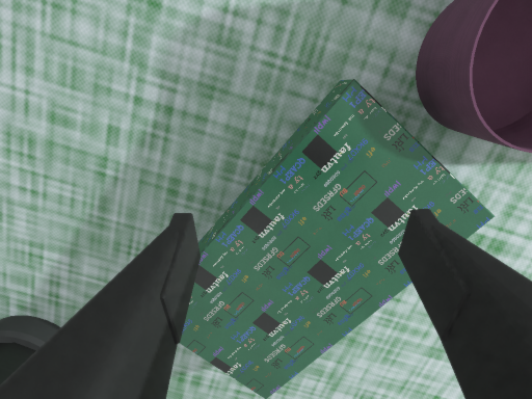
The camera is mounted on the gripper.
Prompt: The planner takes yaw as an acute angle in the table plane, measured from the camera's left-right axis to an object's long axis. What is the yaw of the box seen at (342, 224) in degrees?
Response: 50

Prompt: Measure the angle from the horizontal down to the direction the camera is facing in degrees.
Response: 70

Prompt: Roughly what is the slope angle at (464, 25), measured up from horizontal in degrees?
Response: 89

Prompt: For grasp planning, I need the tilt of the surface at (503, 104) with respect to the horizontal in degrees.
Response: 0

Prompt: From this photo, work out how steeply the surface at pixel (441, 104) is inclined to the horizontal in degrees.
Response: 89

